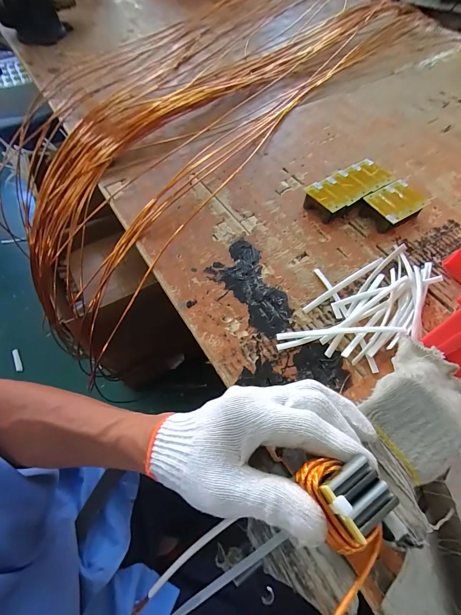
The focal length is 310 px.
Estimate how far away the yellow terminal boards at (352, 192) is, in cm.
54.8
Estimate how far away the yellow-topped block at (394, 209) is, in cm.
53.1
